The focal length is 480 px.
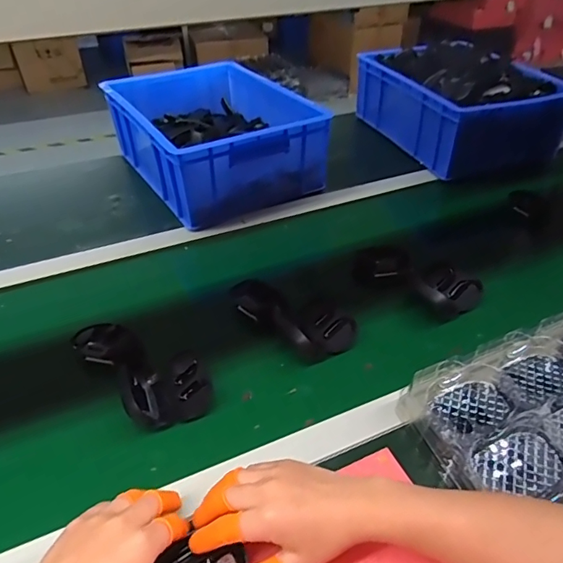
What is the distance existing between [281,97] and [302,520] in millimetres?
812

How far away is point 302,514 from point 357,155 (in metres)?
1.029

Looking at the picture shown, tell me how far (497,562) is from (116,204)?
0.792 metres

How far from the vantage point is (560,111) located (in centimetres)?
87.2

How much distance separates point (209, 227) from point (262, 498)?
1.770ft

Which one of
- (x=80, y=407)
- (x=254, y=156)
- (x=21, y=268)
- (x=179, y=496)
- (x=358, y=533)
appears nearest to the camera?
(x=358, y=533)

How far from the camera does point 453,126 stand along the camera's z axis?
88.1 cm

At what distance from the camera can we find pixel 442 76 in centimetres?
98.8

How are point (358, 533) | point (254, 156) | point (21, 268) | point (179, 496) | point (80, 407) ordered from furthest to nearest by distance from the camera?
point (254, 156) > point (21, 268) > point (80, 407) > point (179, 496) > point (358, 533)

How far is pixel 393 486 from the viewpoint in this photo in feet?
1.268

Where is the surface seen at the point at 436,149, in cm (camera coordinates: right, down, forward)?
(30.1, -25.7, 93.3)

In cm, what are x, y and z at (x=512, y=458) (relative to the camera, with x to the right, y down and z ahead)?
(22.9, 17.6, 46.6)

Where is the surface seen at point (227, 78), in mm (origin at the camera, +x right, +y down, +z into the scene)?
(-118, -450, 1082)

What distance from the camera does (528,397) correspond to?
510 mm

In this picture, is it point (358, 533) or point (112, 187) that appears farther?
point (112, 187)

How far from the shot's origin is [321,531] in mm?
366

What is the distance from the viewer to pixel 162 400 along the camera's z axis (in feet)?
1.807

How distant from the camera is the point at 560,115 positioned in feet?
2.906

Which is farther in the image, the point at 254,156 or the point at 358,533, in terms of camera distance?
the point at 254,156

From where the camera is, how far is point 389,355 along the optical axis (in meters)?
0.708

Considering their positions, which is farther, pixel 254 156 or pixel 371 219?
pixel 371 219

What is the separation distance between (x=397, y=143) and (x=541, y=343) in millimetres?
639

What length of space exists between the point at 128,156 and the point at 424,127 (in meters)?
0.602
